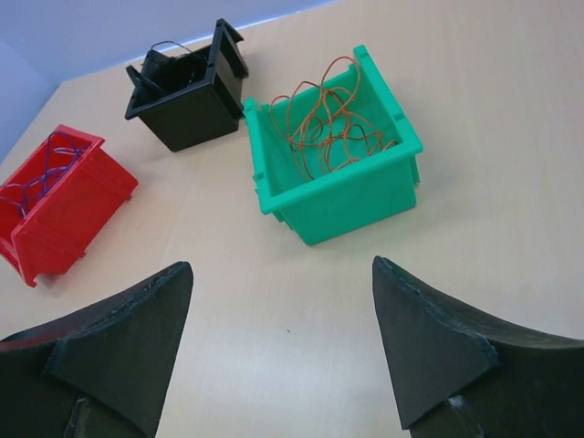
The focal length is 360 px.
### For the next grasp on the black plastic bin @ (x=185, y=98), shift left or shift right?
left

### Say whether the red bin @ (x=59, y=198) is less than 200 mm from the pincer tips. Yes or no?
No

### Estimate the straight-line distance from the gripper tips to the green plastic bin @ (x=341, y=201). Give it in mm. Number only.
135

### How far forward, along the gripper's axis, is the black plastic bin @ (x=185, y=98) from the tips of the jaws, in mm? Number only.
278

